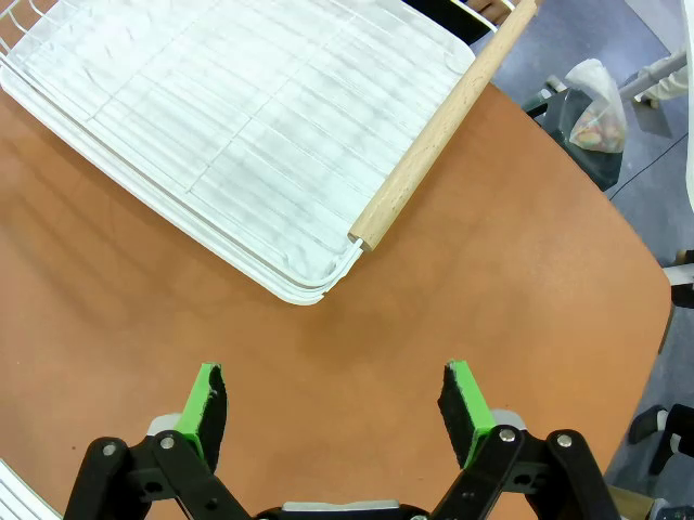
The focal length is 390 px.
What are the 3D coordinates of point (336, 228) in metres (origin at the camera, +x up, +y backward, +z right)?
(0.031, -0.305, -0.009)

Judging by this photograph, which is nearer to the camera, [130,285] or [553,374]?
[130,285]

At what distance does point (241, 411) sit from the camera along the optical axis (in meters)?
0.282

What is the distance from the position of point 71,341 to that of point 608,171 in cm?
125.5

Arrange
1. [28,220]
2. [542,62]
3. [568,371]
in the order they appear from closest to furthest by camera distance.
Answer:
[28,220], [568,371], [542,62]

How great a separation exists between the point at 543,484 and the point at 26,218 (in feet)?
1.324

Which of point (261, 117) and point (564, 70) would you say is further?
point (564, 70)

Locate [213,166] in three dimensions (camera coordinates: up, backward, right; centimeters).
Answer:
(8.2, -29.8, -10.9)

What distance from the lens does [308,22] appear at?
32.2 cm

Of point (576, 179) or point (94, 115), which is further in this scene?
point (576, 179)

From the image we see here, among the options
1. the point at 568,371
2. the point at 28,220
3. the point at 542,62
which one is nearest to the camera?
the point at 28,220

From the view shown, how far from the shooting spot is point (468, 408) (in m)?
0.108

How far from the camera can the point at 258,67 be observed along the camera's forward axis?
31.2 cm

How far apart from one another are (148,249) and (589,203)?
0.418 m

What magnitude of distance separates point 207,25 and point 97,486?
381 mm

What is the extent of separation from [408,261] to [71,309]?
28.5cm

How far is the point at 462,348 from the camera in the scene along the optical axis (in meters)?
0.312

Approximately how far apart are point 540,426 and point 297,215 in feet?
0.957

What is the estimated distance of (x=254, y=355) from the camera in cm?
28.8

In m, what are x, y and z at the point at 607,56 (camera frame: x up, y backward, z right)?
(1.017, -1.397, 1.254)

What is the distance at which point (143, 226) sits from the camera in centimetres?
28.5

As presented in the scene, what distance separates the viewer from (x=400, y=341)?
30.4 cm

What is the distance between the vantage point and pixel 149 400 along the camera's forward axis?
0.272 m
